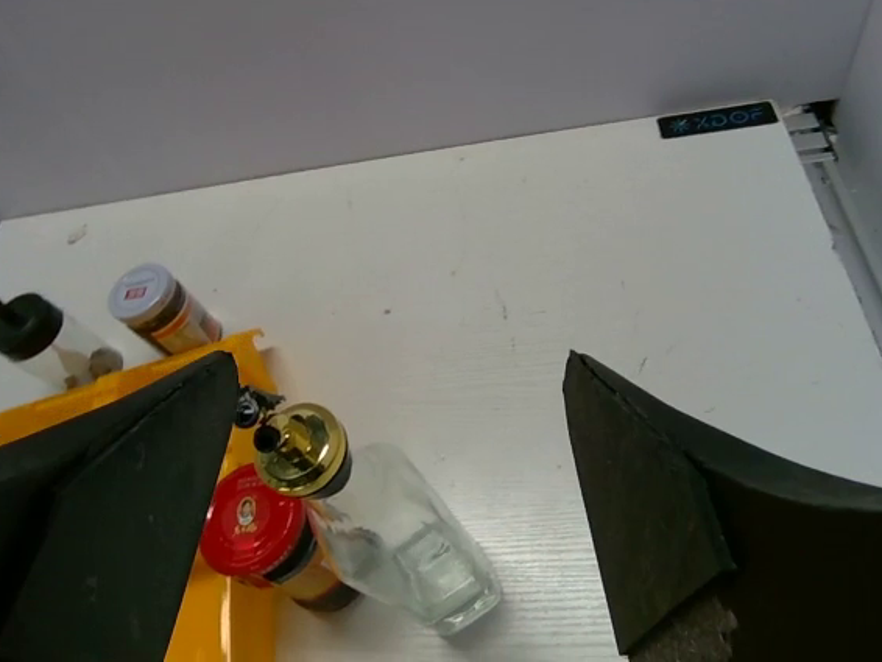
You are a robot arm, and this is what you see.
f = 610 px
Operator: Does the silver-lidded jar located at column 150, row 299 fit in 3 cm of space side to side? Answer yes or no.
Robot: no
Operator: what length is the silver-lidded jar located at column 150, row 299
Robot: approx. 9.2 cm
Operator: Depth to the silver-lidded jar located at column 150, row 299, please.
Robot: approx. 54.0 cm
